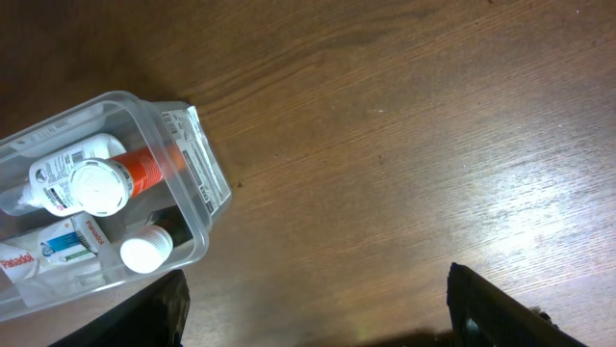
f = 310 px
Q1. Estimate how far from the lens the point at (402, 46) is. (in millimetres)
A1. That's 265 mm.

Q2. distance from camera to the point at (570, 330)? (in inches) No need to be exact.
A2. It's 13 in away.

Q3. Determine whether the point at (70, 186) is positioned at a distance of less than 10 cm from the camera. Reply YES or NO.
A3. NO.

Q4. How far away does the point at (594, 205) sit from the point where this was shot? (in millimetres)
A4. I'd estimate 282 mm.

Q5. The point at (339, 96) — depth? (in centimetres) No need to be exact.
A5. About 28 cm.

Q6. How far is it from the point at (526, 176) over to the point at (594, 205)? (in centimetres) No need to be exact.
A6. I'd say 7 cm.

